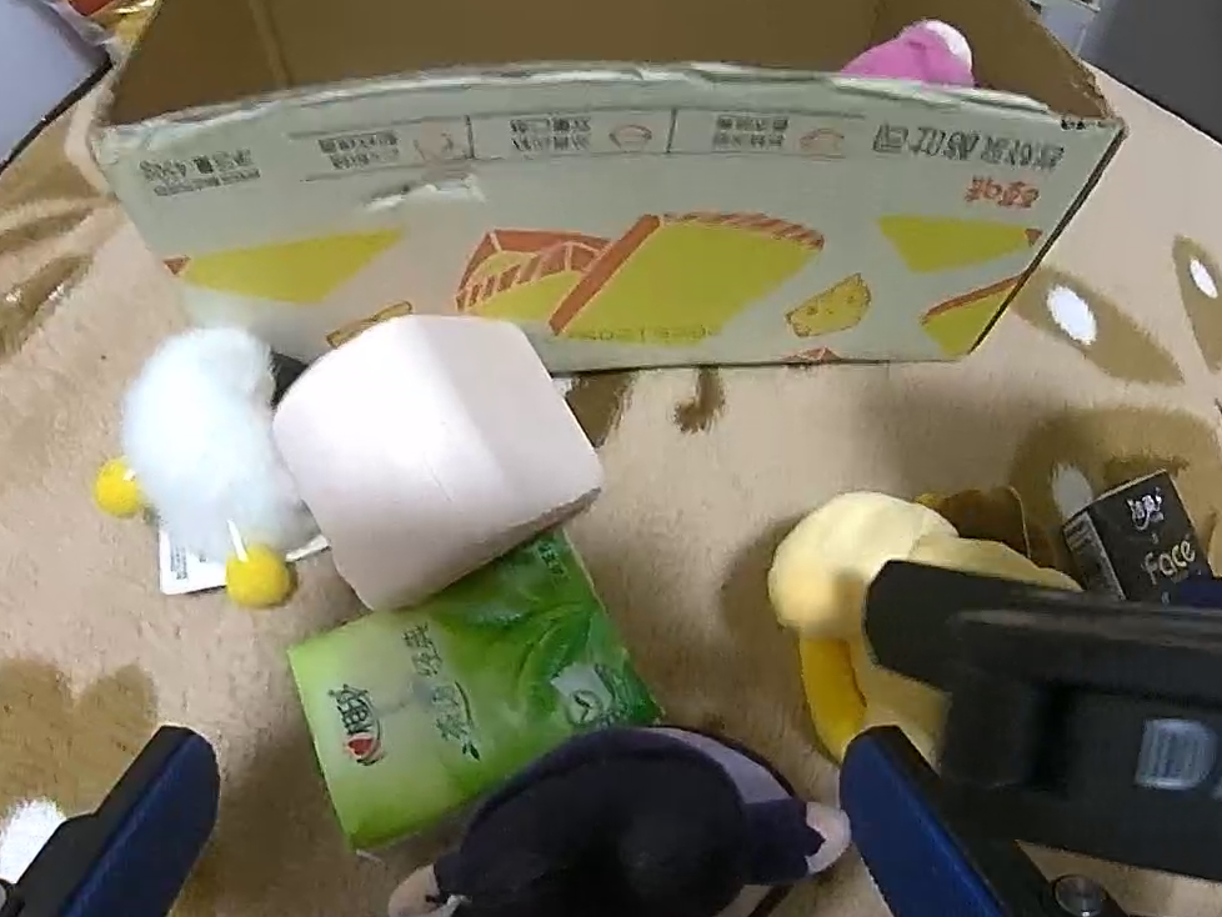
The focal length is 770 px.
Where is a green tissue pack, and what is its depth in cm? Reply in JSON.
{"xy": [467, 700], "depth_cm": 16.3}
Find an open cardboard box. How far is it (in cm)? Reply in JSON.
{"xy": [604, 201], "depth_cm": 16.1}
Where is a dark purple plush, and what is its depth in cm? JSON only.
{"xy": [629, 866], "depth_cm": 9.2}
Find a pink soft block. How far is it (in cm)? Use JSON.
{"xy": [429, 460], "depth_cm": 14.7}
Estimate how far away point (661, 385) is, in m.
0.23
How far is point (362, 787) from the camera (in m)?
0.16
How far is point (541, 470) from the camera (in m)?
0.17
